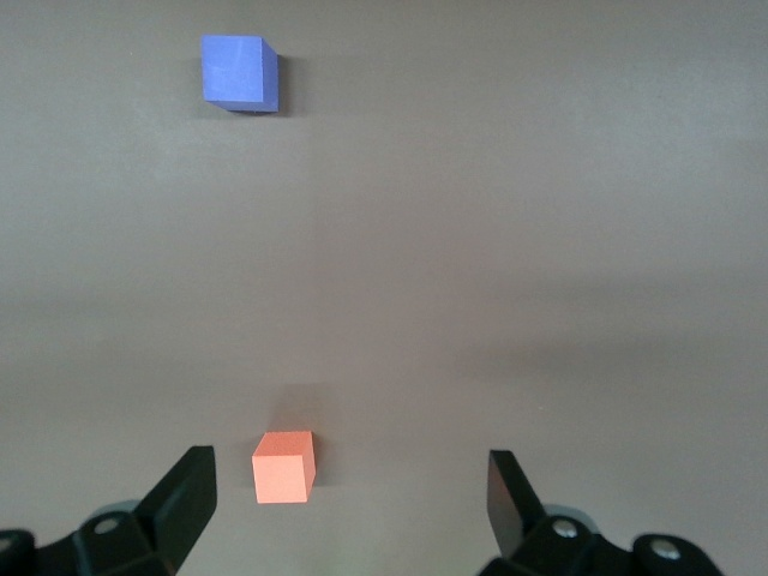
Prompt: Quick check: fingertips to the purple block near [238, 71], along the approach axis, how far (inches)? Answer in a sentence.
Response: Only counting the approach direction, the purple block near [238, 71] is forward of the fingertip plane by 12.6 in.

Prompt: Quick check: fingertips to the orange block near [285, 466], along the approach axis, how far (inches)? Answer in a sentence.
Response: Only counting the approach direction, the orange block near [285, 466] is forward of the fingertip plane by 14.3 in.

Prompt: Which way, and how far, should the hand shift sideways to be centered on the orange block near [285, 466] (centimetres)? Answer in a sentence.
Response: The off-center distance of the orange block near [285, 466] from the gripper centerline is 10.6 cm left.

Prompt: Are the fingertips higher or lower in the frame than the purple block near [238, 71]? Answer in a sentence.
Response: In the frame, the fingertips appear lower than the purple block near [238, 71].

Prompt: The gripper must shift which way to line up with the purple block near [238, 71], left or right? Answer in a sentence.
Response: To center on the purple block near [238, 71], the arm must translate left.

